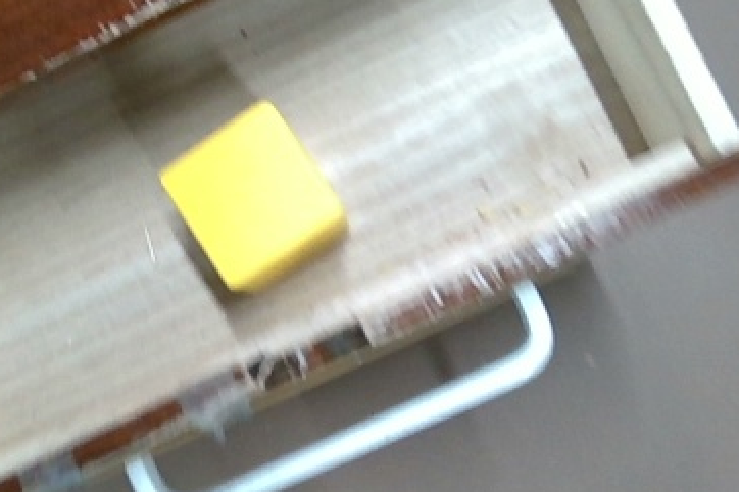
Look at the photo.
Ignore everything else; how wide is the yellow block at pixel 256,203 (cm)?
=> Something like 4.9 cm.
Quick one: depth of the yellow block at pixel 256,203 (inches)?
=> Looks like 11.0 in.
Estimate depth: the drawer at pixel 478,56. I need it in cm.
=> That's 32.2 cm.
